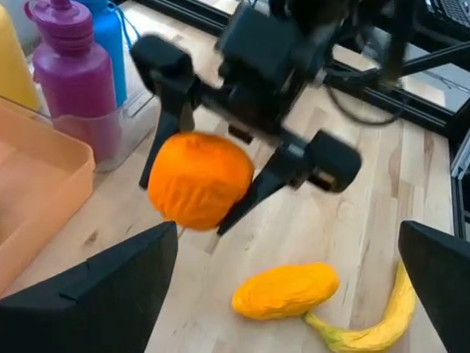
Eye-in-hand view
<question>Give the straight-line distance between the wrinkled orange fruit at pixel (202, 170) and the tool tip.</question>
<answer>10.9 centimetres</answer>
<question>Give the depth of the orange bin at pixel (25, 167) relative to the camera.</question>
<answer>38.7 centimetres</answer>
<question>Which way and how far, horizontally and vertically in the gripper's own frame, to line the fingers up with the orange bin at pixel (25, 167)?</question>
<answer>left 29.7 centimetres / down 6.6 centimetres</answer>
